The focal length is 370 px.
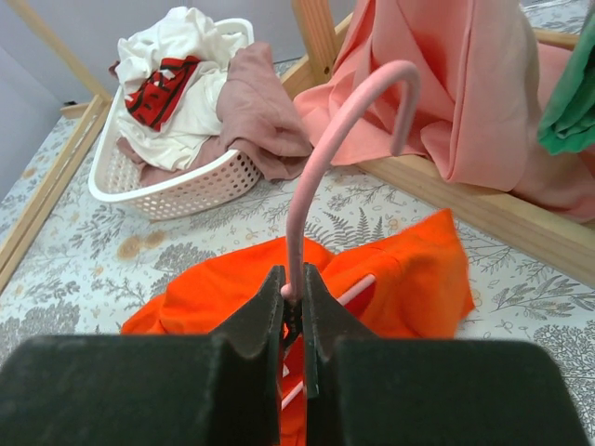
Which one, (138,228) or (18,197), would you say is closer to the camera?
(138,228)

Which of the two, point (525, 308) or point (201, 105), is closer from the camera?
point (525, 308)

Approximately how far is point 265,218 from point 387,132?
177mm

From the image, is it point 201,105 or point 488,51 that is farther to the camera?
point 201,105

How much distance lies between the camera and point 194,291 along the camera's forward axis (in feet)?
1.185

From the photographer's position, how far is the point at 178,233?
19.39 inches

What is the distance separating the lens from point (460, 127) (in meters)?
0.233

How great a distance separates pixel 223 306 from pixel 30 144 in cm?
73.2

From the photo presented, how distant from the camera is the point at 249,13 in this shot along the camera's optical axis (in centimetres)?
61.5

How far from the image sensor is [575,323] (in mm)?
292

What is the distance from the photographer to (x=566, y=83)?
20.1cm

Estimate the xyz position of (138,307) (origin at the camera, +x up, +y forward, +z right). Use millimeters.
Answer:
(-99, 447, -197)

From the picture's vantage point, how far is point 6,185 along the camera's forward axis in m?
0.742

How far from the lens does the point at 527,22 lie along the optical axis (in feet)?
0.692

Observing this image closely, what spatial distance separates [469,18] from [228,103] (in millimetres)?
308

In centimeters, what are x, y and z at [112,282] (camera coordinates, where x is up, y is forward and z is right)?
(-7.4, 48.3, -24.6)

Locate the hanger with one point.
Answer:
(321, 163)

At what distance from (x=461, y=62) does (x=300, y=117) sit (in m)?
0.266
